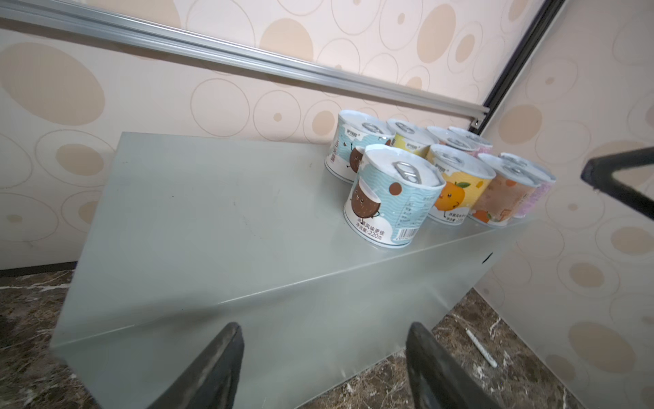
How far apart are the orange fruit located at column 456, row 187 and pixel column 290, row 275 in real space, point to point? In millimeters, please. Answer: Around 199 mm.
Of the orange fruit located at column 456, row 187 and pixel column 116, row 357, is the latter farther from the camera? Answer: No.
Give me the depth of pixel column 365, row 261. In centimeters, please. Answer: Around 18.7 cm.
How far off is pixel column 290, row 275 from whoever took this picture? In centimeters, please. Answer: Around 15.7 cm.
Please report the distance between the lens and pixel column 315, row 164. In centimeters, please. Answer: Around 29.5 cm.
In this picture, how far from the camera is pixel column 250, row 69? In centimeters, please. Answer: Around 42.2 cm.
